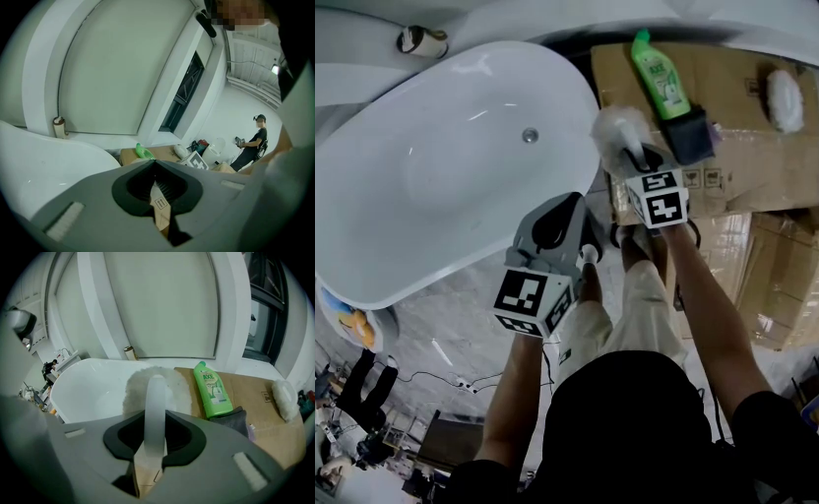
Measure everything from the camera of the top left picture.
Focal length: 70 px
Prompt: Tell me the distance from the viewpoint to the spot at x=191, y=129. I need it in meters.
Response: 1.433 meters

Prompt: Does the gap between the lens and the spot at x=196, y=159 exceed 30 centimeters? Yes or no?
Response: no

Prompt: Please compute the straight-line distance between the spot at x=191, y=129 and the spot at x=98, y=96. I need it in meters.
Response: 1.532 meters

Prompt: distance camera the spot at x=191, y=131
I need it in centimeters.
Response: 153.8 centimeters

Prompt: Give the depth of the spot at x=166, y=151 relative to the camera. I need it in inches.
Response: 26.2 inches

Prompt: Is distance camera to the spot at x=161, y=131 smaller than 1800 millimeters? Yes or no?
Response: yes

